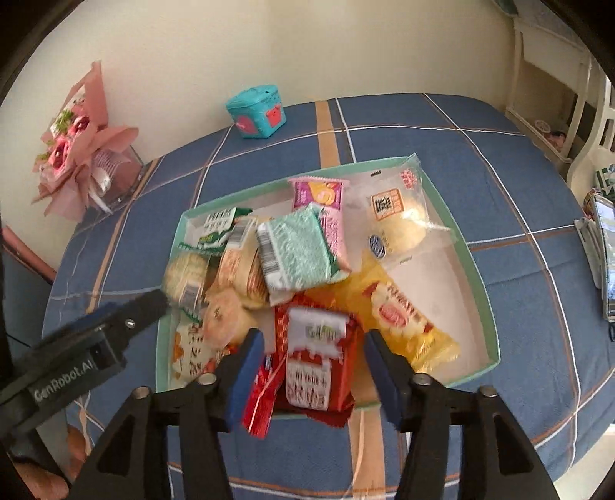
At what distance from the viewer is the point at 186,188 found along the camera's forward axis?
34.2cm

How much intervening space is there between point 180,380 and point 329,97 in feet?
1.78

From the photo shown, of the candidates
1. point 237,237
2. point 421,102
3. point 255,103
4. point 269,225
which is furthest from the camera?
point 421,102

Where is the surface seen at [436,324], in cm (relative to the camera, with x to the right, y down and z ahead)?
(10.2, 4.4, 17.1)

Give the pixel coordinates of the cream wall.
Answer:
(307, 46)

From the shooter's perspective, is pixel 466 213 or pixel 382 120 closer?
pixel 466 213

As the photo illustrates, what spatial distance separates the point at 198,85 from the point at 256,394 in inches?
21.81

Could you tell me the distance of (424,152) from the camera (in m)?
0.27

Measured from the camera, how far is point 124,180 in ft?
1.30

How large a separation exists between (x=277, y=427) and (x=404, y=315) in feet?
0.43

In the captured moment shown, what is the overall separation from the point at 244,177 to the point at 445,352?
320 mm

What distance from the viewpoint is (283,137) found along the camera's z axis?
347 millimetres

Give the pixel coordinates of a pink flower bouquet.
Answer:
[77,153]

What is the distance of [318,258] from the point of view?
0.17 meters

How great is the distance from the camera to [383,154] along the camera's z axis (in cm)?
27.8

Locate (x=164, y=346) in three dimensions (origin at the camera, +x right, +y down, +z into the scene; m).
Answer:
(-0.146, 0.076, 0.193)

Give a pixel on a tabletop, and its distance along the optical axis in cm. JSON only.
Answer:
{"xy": [481, 160], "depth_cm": 24.5}

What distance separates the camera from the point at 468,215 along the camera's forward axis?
21.2cm

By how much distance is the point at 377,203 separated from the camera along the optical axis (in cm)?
18.4
